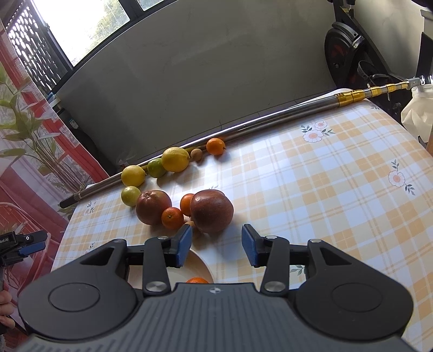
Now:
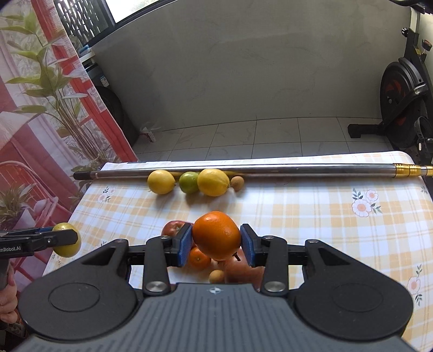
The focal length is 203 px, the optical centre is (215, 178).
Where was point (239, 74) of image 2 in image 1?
[194, 86]
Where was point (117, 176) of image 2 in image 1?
[97, 189]
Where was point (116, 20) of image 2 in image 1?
[74, 64]
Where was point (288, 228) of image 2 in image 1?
[247, 171]
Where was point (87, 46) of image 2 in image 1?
[52, 94]
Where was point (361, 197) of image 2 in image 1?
[311, 128]
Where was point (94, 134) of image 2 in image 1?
[73, 168]
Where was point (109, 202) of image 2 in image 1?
[93, 212]
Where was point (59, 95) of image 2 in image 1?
[35, 137]
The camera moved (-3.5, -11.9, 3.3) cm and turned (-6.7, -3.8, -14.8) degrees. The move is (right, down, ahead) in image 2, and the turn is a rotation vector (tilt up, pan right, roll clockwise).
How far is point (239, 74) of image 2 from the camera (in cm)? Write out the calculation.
Match in image 1: (194, 86)
Lens distortion: too large to triangulate
Estimated depth ≈ 119.5 cm
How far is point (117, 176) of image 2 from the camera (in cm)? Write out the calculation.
Match in image 1: (97, 189)
Lens distortion: too large to triangulate
Estimated depth ≈ 55.4 cm
